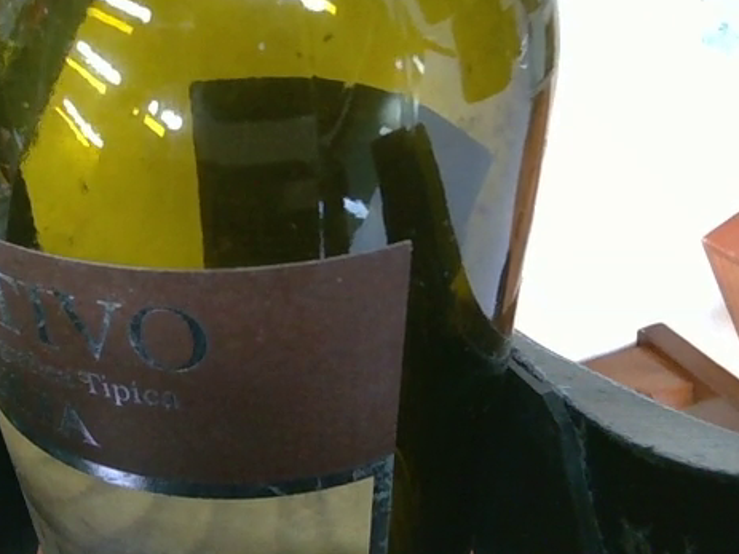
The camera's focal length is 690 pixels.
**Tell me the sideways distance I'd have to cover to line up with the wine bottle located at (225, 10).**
1 millimetre left

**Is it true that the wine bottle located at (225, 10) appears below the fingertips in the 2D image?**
no

